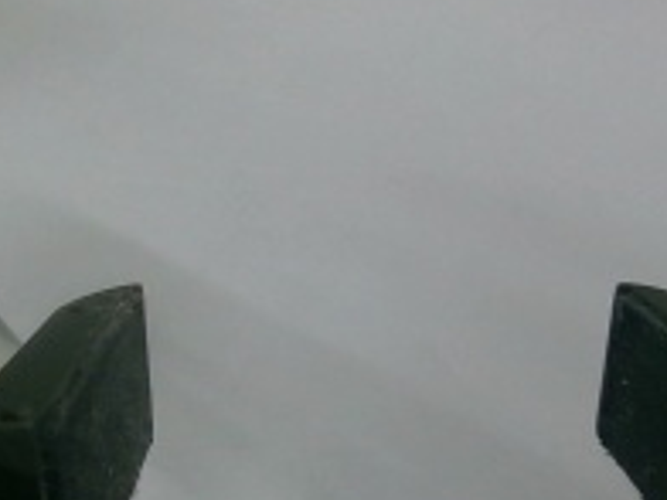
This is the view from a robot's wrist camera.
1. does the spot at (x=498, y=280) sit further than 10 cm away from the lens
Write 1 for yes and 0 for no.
1
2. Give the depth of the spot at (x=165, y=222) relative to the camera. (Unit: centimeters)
Depth: 24.5 cm.
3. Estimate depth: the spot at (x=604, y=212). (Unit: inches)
Roughly 8.8 in.
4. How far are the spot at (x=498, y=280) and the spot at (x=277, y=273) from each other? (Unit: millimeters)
Estimated: 65 mm.
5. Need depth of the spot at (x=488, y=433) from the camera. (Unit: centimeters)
About 18.3 cm.
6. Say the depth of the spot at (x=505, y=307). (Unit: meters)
Maybe 0.206 m.
